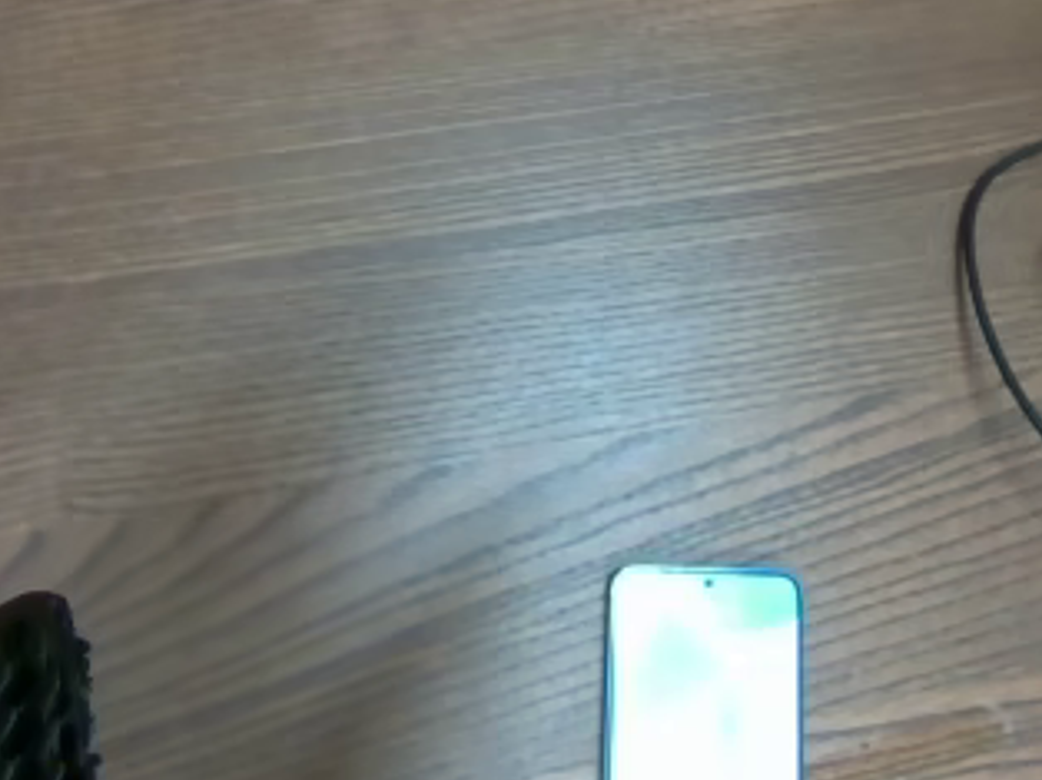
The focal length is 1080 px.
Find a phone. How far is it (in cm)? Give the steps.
Position in the image: (705, 648)
Edge pixels: (605, 715), (798, 715)
Size in pixels = 798 − 605 = 193 px
Actual size ≈ 7.4 cm
Distance = focal length × actual size ÷ size in pixels = 1080 × 7.4 ÷ 193 = 41.4 cm
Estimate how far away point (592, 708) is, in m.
0.407
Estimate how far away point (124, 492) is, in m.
0.396
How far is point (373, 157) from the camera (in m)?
0.442
